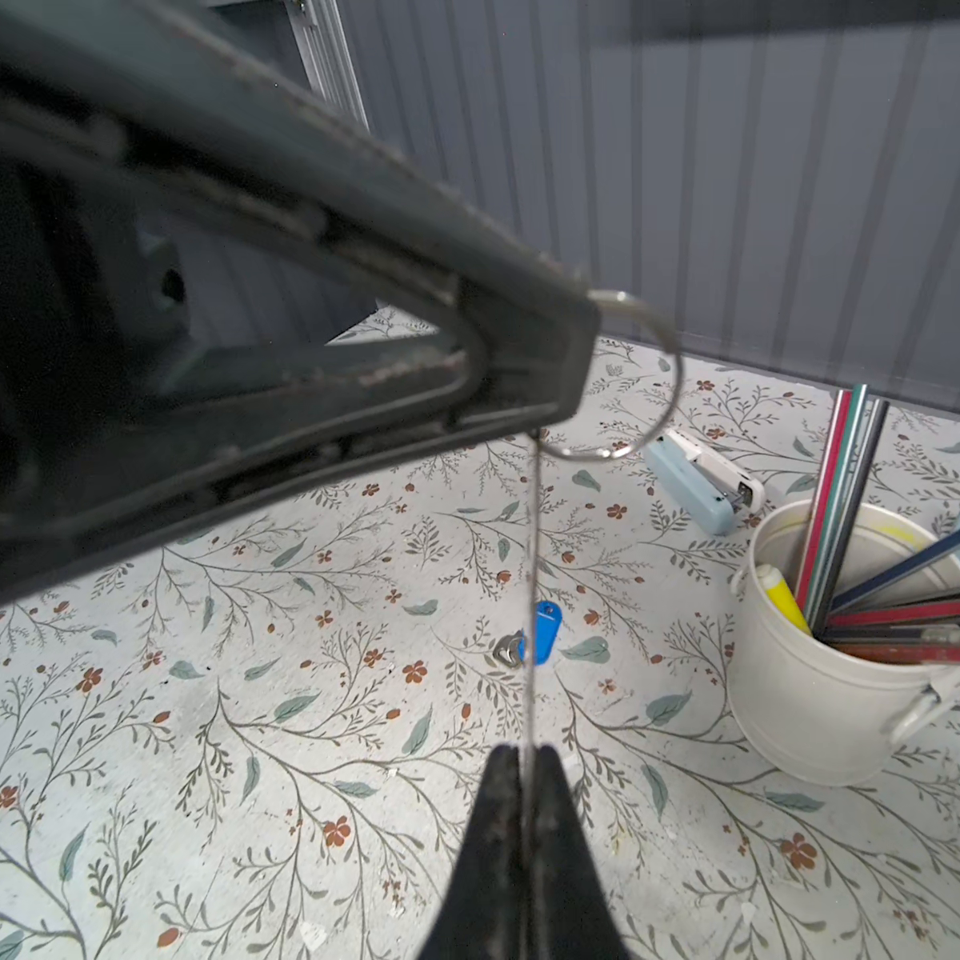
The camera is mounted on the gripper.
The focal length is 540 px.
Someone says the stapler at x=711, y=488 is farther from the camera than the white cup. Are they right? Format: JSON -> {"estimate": "yes"}
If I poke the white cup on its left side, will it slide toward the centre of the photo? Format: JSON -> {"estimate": "no"}
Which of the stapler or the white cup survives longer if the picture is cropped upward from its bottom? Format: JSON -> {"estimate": "the stapler"}
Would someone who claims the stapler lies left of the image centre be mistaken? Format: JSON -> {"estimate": "yes"}
